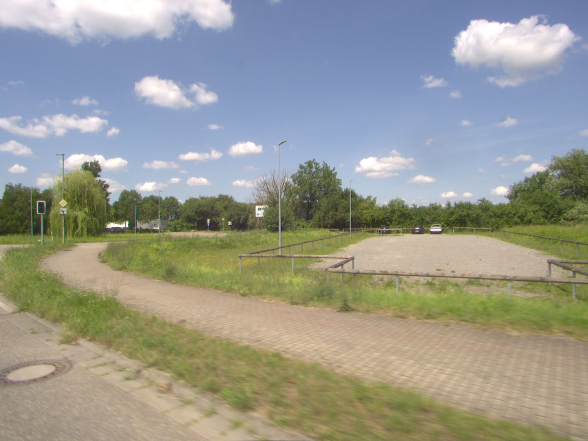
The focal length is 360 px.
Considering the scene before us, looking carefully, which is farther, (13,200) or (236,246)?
(13,200)

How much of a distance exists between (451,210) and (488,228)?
642 cm

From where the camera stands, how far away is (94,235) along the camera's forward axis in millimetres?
47938

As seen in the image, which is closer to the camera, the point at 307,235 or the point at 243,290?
the point at 243,290

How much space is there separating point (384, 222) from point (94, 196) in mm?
49535

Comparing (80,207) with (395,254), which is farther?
(80,207)

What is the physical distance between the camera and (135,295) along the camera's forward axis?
8105 mm

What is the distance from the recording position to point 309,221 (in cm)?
7852

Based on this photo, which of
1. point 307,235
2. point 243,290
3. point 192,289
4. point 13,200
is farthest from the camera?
point 13,200

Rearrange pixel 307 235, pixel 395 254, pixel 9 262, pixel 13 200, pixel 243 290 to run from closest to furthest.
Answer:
pixel 243 290, pixel 9 262, pixel 395 254, pixel 307 235, pixel 13 200

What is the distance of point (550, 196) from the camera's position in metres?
60.2

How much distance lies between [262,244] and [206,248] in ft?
22.5

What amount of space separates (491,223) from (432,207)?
32.6 feet

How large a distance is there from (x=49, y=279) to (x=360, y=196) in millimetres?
70358

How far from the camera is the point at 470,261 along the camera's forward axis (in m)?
22.5

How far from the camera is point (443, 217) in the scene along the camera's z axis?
218 ft

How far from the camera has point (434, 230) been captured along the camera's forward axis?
60.8 m

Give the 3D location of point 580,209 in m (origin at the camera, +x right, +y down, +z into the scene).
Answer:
(42.44, -1.60, 56.31)

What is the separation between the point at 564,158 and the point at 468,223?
20.5 metres

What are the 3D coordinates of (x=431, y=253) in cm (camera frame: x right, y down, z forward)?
(1055, 242, 2843)

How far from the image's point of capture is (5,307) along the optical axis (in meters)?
6.74

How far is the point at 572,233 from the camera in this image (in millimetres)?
39081

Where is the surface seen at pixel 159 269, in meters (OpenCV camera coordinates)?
(-4.72, 1.66, 12.36)
